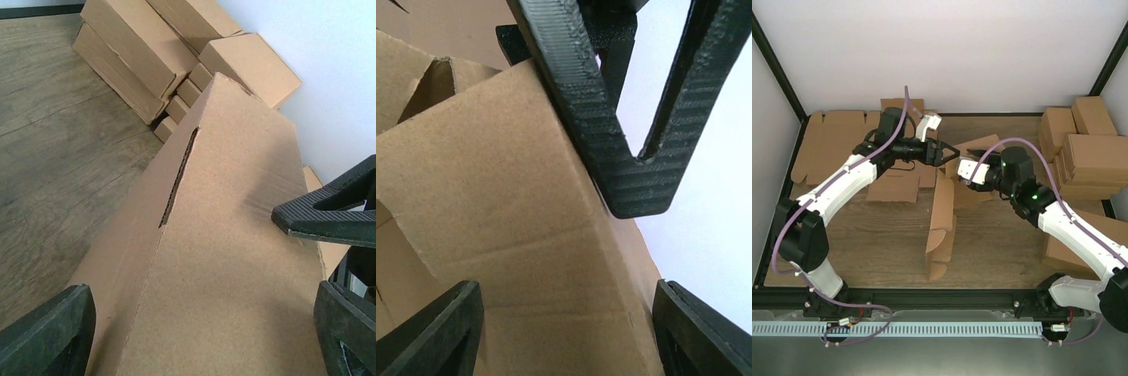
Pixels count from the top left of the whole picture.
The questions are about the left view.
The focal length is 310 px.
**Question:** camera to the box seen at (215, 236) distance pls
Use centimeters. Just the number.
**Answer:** 10.8

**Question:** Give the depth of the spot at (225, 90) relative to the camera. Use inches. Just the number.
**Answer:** 7.2

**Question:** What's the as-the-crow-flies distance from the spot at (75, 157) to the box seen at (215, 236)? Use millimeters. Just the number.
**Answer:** 350

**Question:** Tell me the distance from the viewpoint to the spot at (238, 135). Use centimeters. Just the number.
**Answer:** 15.8

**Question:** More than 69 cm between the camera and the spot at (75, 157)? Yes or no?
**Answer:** No

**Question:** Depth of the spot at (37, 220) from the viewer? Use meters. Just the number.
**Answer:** 0.345

